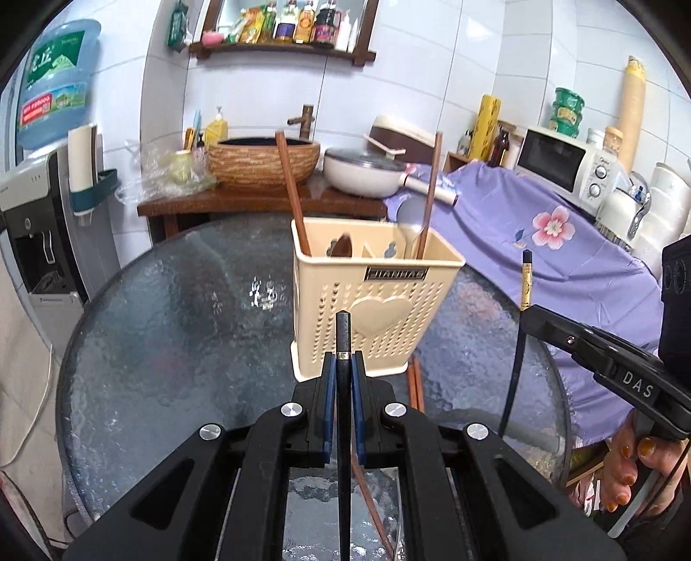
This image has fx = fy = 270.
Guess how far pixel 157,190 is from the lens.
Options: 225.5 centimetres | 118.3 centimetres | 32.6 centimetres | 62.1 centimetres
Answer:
62.1 centimetres
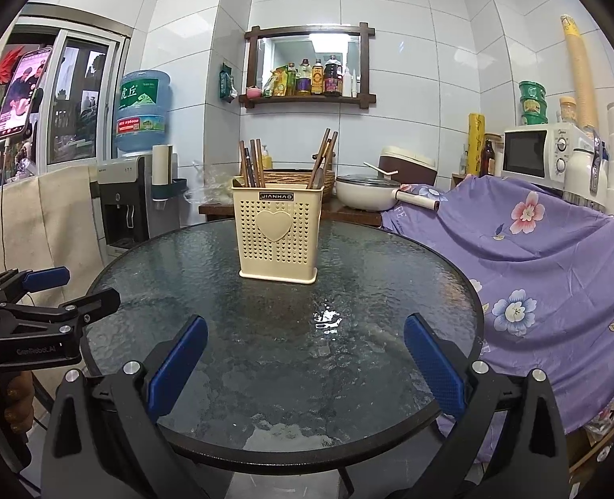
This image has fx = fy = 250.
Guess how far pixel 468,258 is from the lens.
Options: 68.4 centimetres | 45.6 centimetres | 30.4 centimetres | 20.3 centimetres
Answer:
68.4 centimetres
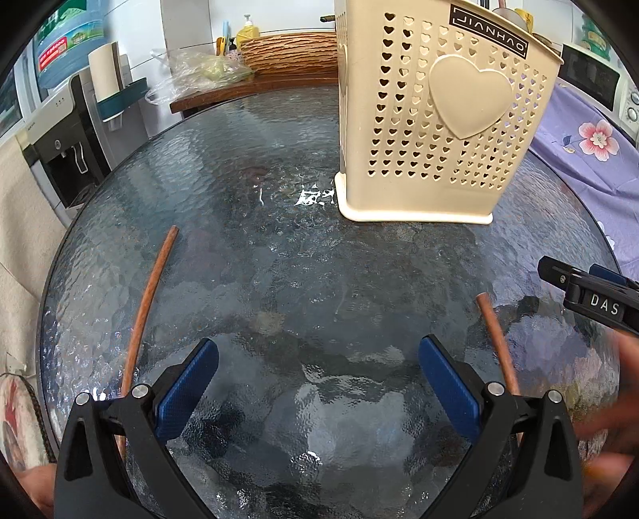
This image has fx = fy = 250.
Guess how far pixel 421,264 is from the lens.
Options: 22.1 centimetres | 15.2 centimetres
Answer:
15.2 centimetres
